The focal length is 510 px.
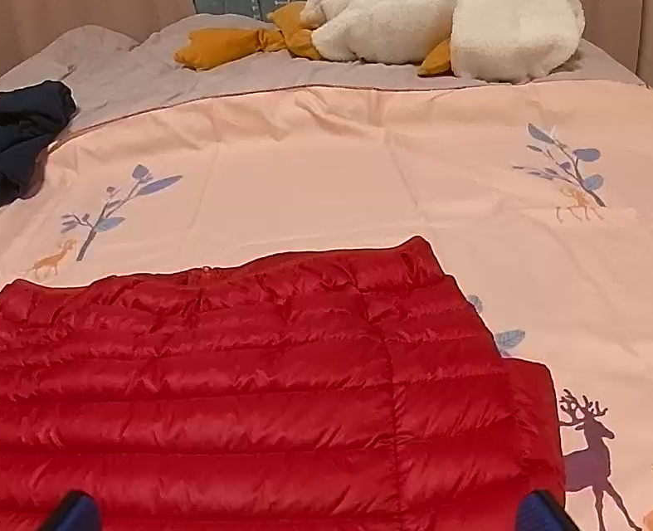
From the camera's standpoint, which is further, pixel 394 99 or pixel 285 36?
pixel 285 36

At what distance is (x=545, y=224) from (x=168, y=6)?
1265 mm

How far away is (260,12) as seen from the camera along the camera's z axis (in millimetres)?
1356

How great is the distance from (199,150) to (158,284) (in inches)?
16.95

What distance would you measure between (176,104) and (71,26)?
3.066ft

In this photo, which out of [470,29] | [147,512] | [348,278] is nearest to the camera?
[147,512]

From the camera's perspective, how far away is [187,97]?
0.753 m

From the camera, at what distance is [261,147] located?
2.378 feet

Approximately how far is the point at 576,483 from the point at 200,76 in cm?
88.5

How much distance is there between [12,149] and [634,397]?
0.871 m

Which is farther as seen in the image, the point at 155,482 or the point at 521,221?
the point at 521,221

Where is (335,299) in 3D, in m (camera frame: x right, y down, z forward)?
(0.006, 0.022, 0.331)

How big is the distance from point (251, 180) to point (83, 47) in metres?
1.018

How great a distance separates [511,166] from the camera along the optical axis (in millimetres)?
621

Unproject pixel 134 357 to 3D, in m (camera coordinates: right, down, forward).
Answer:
(-0.112, 0.051, 0.279)

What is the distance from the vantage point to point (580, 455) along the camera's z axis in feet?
0.945

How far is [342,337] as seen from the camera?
0.295 meters

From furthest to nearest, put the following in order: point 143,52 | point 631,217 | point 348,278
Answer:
point 143,52, point 631,217, point 348,278

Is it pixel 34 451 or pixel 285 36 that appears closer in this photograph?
pixel 34 451

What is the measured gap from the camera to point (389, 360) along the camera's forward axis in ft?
0.922

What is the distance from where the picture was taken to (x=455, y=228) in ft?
1.680

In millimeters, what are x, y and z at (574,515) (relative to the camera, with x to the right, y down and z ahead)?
(152, 144, 254)

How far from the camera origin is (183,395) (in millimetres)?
258
